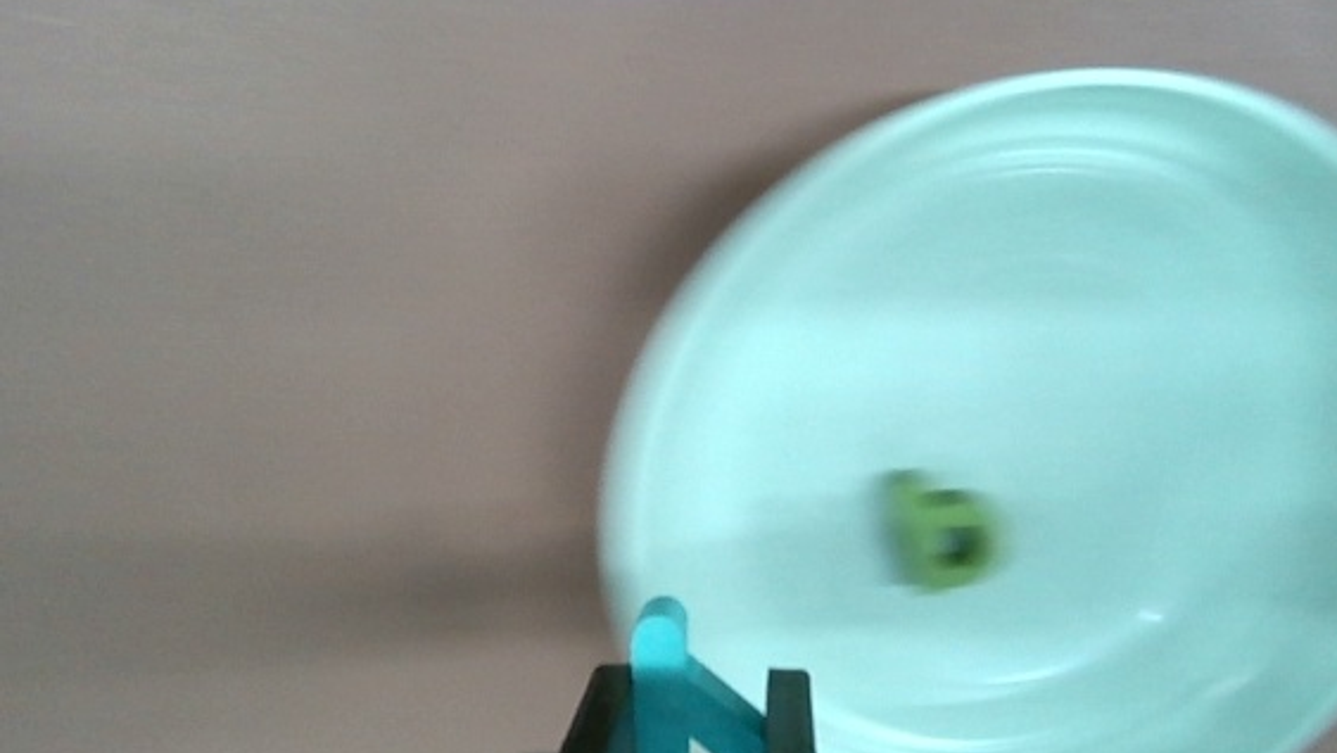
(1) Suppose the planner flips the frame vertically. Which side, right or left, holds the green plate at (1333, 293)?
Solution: right
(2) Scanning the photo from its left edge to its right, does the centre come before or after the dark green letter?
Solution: before
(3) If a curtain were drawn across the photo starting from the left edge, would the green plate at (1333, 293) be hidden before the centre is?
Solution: no
